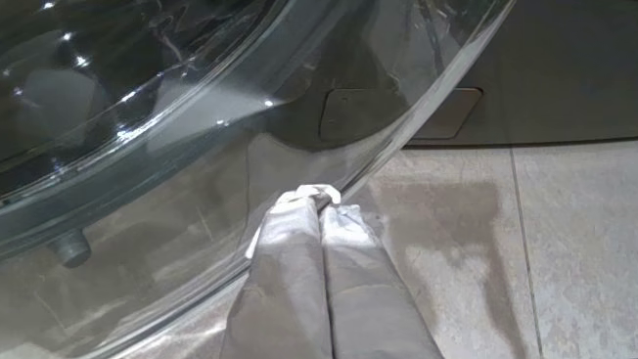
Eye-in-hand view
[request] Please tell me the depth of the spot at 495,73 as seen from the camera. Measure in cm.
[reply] Roughly 65.8 cm from the viewpoint.
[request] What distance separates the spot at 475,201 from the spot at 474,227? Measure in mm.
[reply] It's about 34 mm.
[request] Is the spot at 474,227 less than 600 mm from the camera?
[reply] no
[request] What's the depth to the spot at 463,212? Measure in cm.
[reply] About 78.0 cm from the camera.
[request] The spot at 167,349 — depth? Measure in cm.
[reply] Maybe 67.5 cm.
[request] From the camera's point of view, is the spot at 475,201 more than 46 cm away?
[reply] yes
